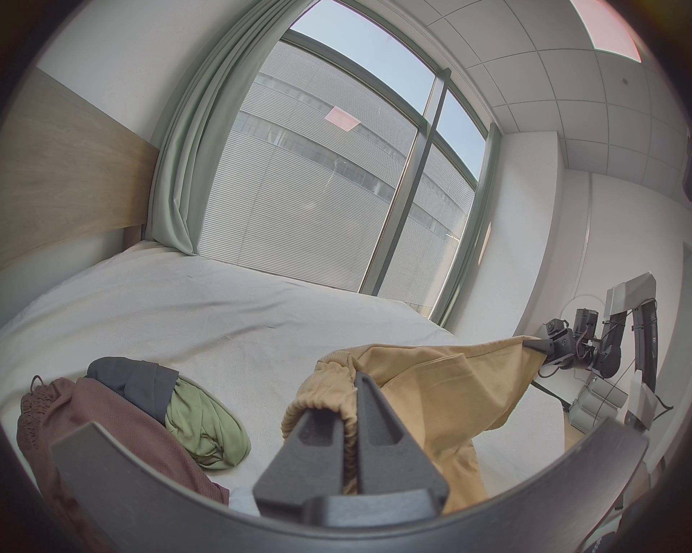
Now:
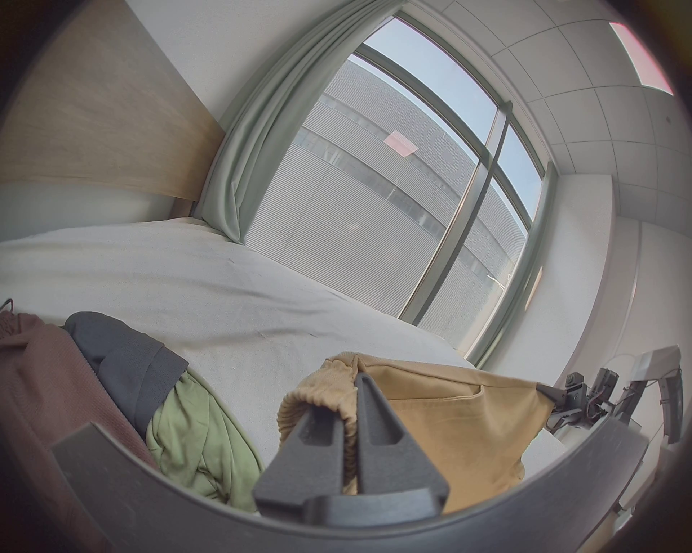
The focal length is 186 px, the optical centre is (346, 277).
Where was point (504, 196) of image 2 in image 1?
[447, 160]
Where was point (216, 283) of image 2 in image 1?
[181, 302]
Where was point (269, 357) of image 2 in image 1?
[237, 353]
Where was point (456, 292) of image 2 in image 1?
[409, 257]
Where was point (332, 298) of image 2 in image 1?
[290, 287]
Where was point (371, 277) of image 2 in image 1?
[325, 259]
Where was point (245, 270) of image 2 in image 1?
[204, 282]
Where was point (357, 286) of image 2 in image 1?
[314, 269]
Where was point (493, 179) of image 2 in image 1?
[433, 146]
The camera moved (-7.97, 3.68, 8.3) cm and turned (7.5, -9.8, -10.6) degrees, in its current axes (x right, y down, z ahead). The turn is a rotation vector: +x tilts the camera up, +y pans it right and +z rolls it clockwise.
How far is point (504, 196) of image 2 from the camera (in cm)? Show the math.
In image 1: (447, 160)
Lens distortion: too large to triangulate
Estimated depth ≈ 139.6 cm
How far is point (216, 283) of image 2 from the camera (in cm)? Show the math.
In image 1: (181, 302)
Lens distortion: too large to triangulate
Estimated depth ≈ 40.9 cm
